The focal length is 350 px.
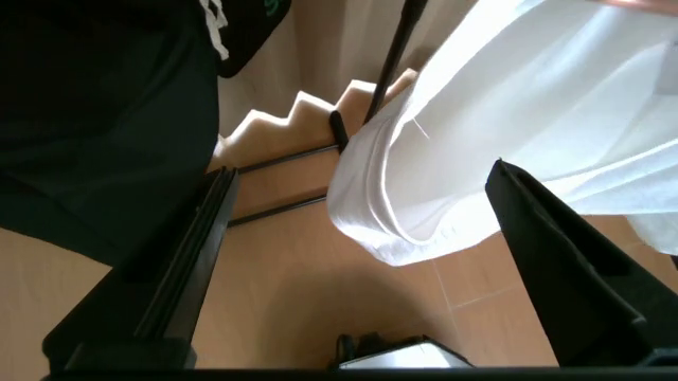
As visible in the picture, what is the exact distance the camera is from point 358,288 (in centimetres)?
108.2

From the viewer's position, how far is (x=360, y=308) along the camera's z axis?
106.4cm

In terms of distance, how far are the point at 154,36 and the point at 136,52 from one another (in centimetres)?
2.5

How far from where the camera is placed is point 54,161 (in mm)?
306

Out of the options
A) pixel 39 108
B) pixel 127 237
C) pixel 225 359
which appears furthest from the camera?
pixel 225 359

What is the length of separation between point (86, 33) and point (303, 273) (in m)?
0.91

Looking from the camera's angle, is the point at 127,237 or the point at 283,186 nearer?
the point at 127,237

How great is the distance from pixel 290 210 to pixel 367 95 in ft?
1.62

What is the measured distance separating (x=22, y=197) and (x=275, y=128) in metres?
0.95

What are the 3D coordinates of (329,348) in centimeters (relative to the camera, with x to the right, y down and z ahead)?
(-1.8, 47.8, 102.9)

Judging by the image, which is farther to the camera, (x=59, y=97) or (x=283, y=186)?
(x=283, y=186)

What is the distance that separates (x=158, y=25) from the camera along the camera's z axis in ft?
1.08

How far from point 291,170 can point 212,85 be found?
73.6 cm

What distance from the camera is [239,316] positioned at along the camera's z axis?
1.04m

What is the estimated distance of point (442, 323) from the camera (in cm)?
106.1

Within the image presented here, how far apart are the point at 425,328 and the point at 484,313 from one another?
19.7 centimetres

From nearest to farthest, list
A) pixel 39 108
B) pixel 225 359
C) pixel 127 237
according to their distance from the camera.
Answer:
pixel 39 108
pixel 127 237
pixel 225 359

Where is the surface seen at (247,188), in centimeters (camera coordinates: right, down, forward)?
(-29.9, -0.5, 115.7)

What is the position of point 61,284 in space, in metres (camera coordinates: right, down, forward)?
(-0.838, 0.288, 1.040)

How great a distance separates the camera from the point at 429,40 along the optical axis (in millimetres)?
985

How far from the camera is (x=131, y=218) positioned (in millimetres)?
417

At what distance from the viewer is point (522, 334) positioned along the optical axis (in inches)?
41.74

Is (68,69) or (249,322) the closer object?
(68,69)
